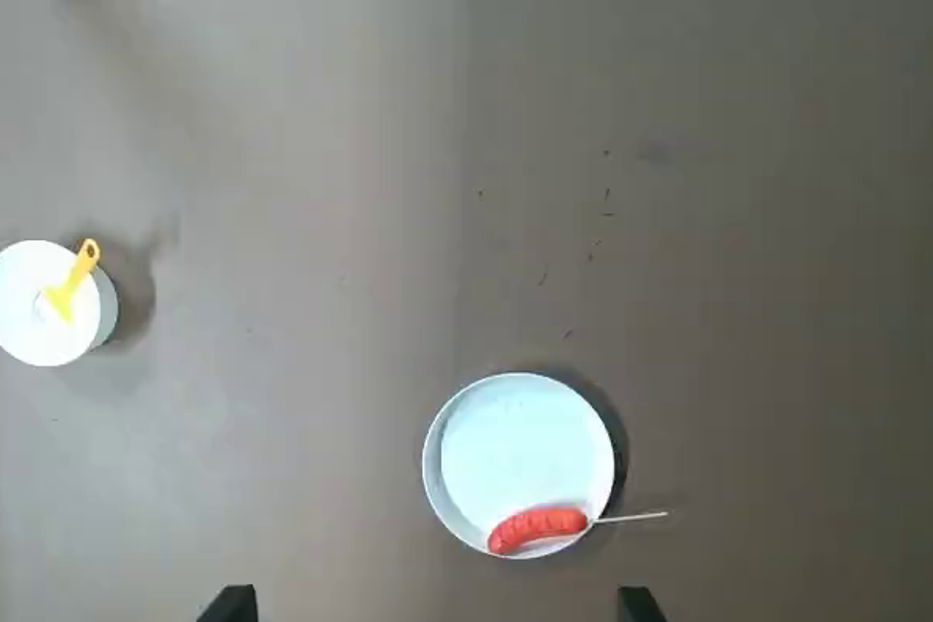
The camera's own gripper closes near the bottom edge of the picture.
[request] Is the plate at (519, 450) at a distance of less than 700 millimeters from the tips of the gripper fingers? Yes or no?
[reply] Yes.
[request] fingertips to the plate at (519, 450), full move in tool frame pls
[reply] Right 50 millimeters; down 65 millimeters; forward 437 millimeters.
